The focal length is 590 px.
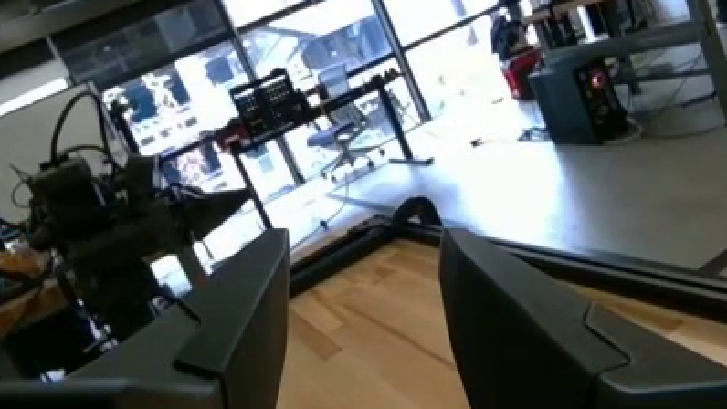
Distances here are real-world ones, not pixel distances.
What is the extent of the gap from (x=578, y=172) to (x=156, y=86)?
10.592 ft

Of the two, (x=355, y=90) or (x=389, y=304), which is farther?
(x=355, y=90)

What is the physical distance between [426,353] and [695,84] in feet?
13.36

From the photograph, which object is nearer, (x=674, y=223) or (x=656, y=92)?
(x=674, y=223)

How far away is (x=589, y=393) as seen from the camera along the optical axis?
0.213ft

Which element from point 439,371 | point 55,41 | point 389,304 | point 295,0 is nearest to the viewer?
point 439,371

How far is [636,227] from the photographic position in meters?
2.56

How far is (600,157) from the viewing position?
3.50m

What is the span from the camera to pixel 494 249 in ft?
0.32

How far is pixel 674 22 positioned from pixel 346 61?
2.60m

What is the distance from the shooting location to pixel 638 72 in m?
4.14

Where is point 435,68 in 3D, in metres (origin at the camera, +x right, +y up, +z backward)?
(0.630, 1.207, -5.259)

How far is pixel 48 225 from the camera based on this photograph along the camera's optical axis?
0.61m

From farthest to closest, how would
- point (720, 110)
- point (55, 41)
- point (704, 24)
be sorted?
point (55, 41) → point (720, 110) → point (704, 24)

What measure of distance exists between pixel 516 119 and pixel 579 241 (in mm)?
2280

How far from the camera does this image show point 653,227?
250.9cm

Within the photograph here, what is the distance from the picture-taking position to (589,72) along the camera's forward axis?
3.75 meters

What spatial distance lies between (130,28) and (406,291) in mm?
4609

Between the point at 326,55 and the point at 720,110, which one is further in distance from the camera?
the point at 326,55

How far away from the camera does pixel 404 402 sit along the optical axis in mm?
473

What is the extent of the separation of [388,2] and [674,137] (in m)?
2.68

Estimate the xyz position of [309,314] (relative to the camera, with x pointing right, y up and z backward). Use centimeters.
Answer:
(-6.4, -12.8, -70.7)

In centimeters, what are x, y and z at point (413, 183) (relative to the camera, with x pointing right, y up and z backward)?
(37.1, 16.5, -454.9)
